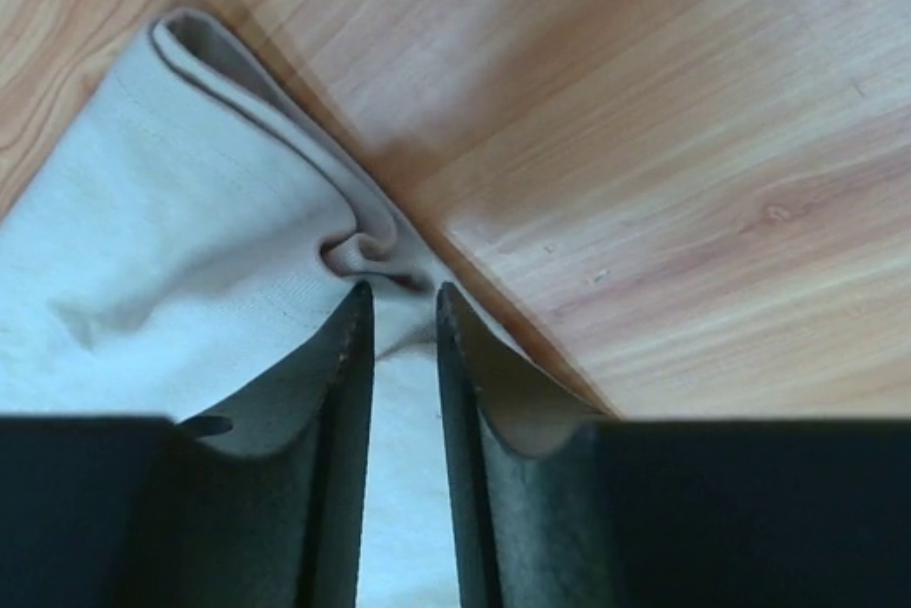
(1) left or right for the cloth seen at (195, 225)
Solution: left
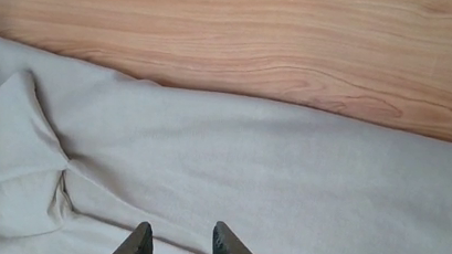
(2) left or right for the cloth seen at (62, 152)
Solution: left
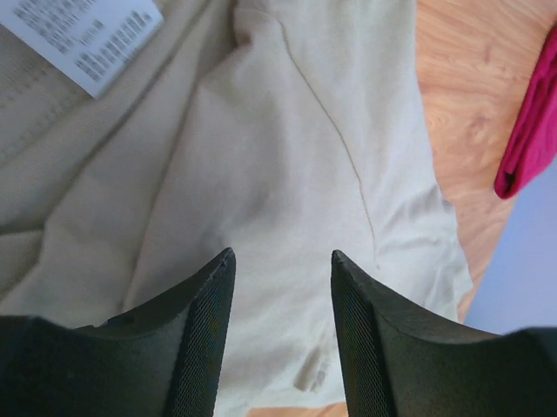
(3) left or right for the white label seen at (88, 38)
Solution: left
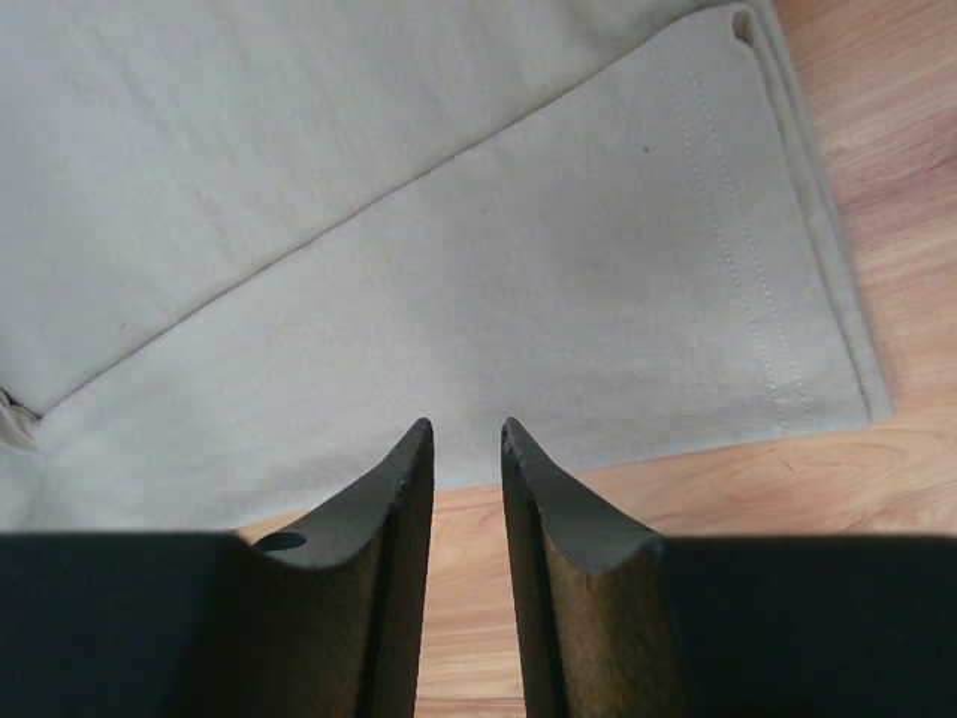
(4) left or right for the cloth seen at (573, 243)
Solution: right
